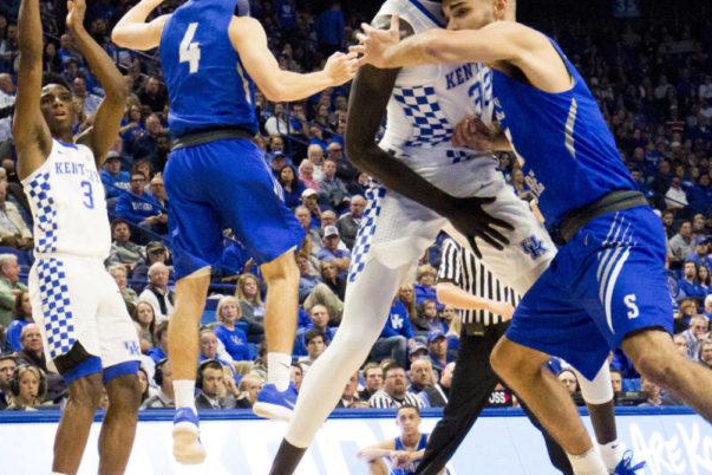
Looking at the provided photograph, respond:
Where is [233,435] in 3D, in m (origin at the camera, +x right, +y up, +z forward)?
(-0.72, -1.16, 8.38)

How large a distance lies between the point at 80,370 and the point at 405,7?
215 centimetres

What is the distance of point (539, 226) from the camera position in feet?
19.1

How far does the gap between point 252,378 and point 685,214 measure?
14084 millimetres

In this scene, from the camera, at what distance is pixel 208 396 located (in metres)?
9.70

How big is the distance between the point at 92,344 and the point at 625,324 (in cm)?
262

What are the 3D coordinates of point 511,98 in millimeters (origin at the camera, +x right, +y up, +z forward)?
(554, 493, 5082)

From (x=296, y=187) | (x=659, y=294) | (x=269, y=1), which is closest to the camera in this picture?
(x=659, y=294)

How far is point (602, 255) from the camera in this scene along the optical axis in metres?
4.85

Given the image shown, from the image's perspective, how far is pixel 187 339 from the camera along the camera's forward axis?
618 cm

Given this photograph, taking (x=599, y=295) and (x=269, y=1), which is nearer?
(x=599, y=295)

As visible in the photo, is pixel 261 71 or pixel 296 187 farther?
pixel 296 187

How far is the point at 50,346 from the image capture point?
627 cm

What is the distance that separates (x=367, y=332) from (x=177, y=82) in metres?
1.47

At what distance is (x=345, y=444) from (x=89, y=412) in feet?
9.54

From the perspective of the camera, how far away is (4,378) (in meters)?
8.95

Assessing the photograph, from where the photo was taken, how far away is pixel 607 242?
4863 mm

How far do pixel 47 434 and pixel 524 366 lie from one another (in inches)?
128

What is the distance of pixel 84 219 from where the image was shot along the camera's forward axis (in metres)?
6.53

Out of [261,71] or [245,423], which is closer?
[261,71]

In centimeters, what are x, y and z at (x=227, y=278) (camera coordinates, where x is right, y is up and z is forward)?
(-122, -39, 1354)

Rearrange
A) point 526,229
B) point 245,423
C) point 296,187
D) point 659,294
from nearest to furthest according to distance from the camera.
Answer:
point 659,294, point 526,229, point 245,423, point 296,187

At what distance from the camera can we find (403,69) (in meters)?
5.66
